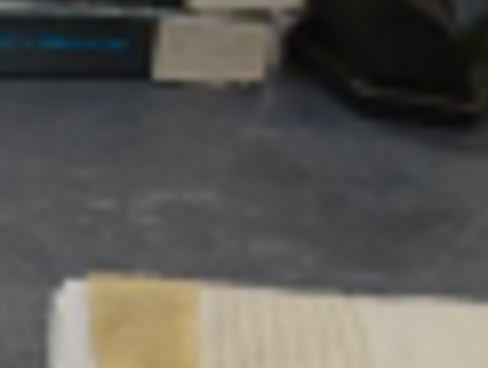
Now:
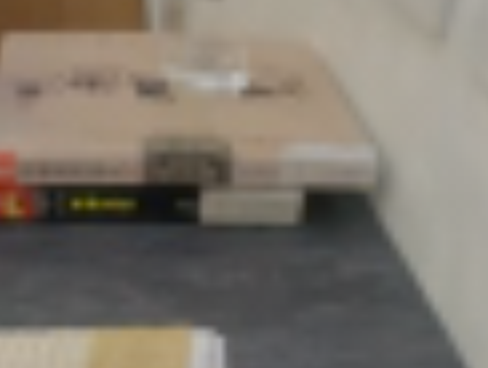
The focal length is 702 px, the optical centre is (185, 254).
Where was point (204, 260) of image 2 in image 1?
out of view
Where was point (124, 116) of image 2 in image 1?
out of view
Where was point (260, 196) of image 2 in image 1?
out of view
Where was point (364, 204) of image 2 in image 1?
out of view
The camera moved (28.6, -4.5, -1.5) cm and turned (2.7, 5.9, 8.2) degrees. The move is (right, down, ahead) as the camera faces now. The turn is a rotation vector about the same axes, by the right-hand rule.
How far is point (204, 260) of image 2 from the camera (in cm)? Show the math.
Same point in image 1: out of view, so can't triangulate
Depth by eye ~ 39.9 cm
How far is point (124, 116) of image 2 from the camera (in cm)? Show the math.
Same point in image 1: out of view, so can't triangulate
Depth by eye ~ 41.8 cm
